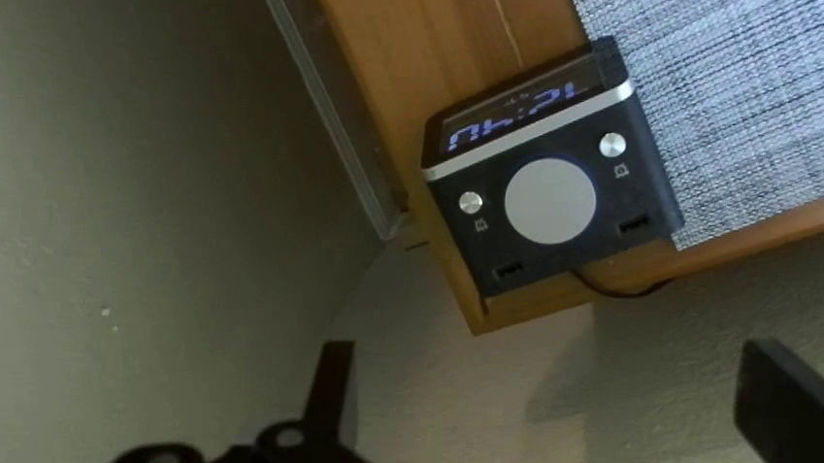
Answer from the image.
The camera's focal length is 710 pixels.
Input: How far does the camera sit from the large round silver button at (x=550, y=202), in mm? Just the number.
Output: 308
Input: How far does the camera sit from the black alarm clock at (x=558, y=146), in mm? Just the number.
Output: 300
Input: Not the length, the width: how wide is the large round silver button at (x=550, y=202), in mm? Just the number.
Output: 39
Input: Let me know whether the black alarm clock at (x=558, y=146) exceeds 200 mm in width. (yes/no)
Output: No
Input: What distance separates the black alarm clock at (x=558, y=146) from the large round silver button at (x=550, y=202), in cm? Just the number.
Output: 2.4
